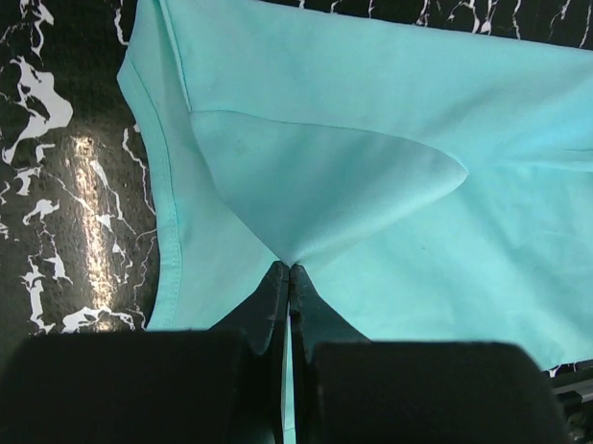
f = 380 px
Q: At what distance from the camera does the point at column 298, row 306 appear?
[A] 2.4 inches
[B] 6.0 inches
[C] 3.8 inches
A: [C] 3.8 inches
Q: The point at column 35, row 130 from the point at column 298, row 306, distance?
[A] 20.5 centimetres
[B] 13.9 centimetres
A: [A] 20.5 centimetres
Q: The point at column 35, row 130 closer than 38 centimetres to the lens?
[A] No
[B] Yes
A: [B] Yes
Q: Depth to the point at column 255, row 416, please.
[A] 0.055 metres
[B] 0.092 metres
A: [A] 0.055 metres
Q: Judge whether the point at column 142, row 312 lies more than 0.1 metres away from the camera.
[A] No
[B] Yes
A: [B] Yes
